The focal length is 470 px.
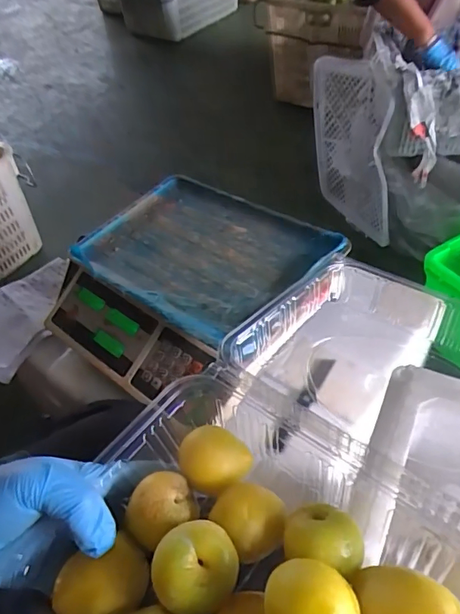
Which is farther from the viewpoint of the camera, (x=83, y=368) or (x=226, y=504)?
(x=83, y=368)

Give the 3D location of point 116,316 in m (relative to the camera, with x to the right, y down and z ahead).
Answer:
(-0.161, 0.013, 0.659)

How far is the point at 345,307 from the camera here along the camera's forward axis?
0.659 meters

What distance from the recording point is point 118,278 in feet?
2.147

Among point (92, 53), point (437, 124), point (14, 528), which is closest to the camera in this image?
point (14, 528)

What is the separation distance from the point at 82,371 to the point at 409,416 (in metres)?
0.486

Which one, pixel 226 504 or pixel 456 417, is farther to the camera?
pixel 456 417

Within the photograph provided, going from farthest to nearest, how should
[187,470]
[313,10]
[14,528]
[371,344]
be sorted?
[313,10]
[371,344]
[187,470]
[14,528]

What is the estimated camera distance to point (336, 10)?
5.117 feet

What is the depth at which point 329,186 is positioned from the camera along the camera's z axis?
130.1 cm

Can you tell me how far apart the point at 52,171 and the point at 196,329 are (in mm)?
1497

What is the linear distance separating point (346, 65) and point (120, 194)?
851mm

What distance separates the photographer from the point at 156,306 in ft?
1.979

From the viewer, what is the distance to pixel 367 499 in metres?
0.292

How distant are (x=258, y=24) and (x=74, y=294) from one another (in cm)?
161.6

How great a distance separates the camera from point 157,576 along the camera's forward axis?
0.236m

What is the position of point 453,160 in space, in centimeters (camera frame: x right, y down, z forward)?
(49.6, -32.5, 103.6)

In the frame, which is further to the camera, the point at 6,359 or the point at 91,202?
the point at 91,202

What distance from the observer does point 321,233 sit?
65.8 cm

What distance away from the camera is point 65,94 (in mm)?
2209

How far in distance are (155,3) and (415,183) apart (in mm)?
1971

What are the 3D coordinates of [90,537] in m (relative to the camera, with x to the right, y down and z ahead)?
(-0.075, 0.123, 0.249)

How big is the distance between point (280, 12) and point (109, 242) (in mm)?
1391
